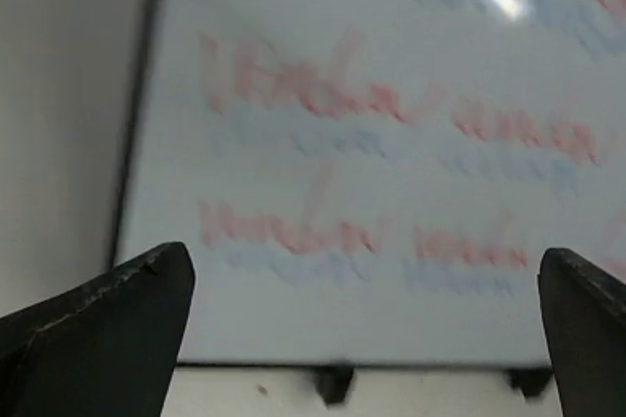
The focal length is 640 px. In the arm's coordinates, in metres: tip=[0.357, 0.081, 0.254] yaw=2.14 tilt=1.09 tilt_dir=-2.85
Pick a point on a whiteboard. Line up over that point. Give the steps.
Whiteboard: pixel (467, 36)
Going straight down, the gripper lands at: (210, 267)
Offset right in the image ≈ 0.091 m
Offset up in the image ≈ 0.101 m
Image right, in the arm's axes = (cos(yaw), sin(yaw)) = (cos(2.14), sin(2.14)) = (-0.539, 0.842)
Image up, in the arm's axes = (-sin(yaw), cos(yaw)) = (-0.842, -0.539)
Move = offset right × image right + offset up × image up = 0.091 × (-0.539, 0.842) + 0.101 × (-0.842, -0.539) = (-0.134, 0.022) m
Target = tip + move = (0.357, 0.081) + (-0.134, 0.022) = (0.223, 0.103) m
Distance to move = √((-0.134)² + 0.022²) = 0.136 m
Already lined up (within 0.02 m)? 0.136 ≥ 0.02, so no
